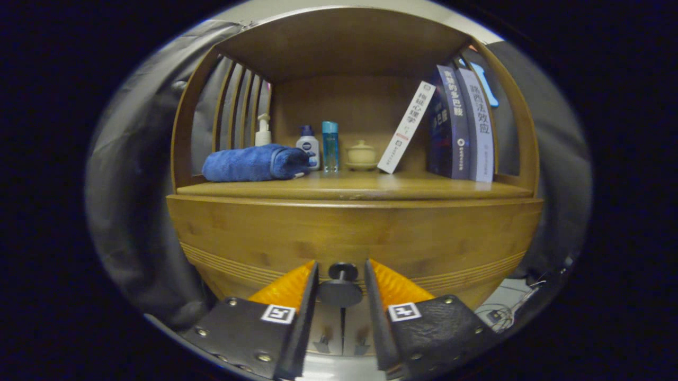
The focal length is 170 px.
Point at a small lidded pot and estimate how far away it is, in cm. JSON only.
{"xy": [362, 154], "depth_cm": 38.5}
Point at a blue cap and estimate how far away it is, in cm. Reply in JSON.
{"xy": [306, 131], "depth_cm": 41.7}
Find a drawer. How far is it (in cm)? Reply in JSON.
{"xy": [349, 233], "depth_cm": 15.2}
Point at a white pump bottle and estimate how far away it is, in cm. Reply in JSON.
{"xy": [262, 132], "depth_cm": 39.7}
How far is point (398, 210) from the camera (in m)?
0.145
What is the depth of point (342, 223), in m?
0.150
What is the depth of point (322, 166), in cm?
46.9
